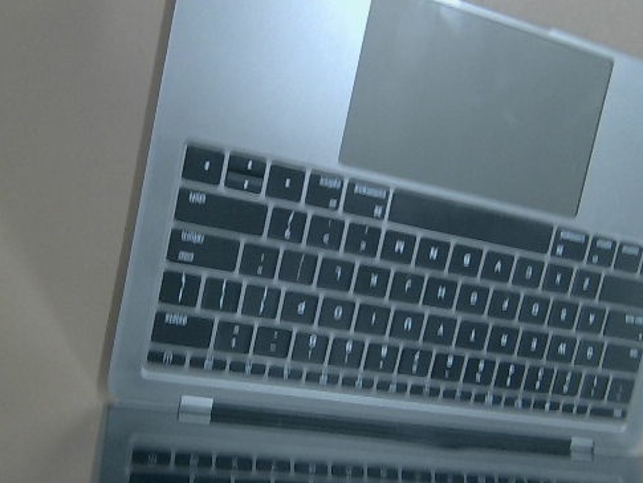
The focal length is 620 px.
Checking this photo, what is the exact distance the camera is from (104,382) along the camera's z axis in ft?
0.93

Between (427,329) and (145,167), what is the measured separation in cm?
15.8

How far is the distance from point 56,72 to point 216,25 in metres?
0.07

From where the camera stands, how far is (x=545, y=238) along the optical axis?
326 mm

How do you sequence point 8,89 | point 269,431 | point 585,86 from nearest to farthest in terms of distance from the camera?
point 8,89 < point 269,431 < point 585,86

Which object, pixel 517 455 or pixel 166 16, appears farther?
pixel 517 455

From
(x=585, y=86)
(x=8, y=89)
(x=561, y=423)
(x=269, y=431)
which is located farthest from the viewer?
(x=561, y=423)

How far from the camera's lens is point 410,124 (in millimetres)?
297

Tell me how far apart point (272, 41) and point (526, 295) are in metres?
0.18

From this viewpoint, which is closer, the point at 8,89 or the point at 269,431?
the point at 8,89

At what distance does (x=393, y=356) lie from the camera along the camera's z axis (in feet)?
1.02

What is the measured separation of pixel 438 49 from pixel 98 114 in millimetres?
159

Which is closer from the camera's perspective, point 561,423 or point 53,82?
point 53,82

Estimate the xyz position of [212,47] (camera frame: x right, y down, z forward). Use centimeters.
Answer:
(-4.7, -8.4, 26.9)

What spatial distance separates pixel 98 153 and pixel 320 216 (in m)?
0.10

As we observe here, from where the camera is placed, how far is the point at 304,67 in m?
0.28

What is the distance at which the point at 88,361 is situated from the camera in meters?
0.28

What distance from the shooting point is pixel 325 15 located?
0.920 feet

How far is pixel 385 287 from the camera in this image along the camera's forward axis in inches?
11.95

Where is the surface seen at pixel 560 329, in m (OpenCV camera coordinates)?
(0.130, 0.048, 0.336)

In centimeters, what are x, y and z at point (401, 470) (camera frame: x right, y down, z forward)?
(3.6, 10.4, 27.7)

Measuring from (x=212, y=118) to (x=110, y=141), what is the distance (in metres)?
0.05

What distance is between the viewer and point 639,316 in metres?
0.35
